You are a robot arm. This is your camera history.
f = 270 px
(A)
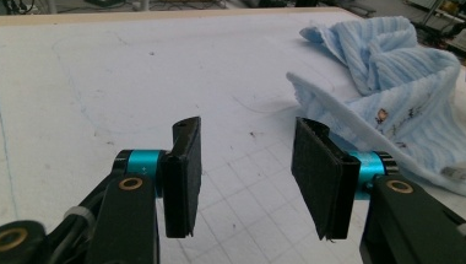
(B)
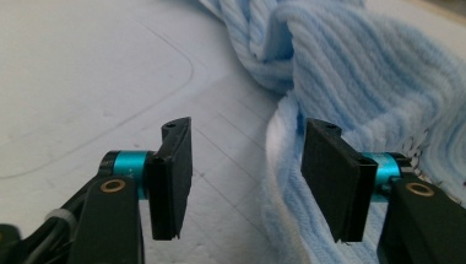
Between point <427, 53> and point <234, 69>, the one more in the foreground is point <427, 53>.
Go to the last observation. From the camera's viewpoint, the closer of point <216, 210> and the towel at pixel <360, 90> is point <216, 210>.
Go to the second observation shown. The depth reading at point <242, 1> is 217 mm.
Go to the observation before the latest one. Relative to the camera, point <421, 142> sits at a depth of 284 mm.
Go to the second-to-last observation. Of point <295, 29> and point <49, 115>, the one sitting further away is point <295, 29>.
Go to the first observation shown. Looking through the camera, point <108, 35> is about 309 mm away.
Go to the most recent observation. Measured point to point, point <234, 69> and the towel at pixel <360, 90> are 88 mm apart.
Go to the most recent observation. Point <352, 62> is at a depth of 153 mm.
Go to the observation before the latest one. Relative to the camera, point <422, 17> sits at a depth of 3476 mm.
